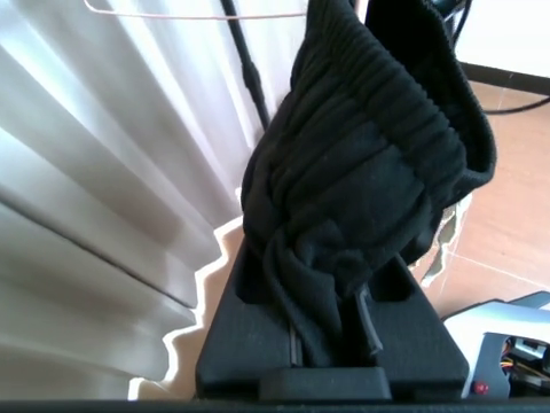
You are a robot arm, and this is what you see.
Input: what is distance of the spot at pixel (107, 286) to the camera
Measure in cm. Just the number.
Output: 93.8
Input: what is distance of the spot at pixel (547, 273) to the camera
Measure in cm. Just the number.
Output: 119.0
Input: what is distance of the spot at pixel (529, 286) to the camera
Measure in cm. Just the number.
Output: 118.3
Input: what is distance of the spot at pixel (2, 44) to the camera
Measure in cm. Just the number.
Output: 56.7
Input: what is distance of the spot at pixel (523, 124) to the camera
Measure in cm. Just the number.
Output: 147.2
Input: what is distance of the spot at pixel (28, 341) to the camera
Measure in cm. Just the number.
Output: 78.1
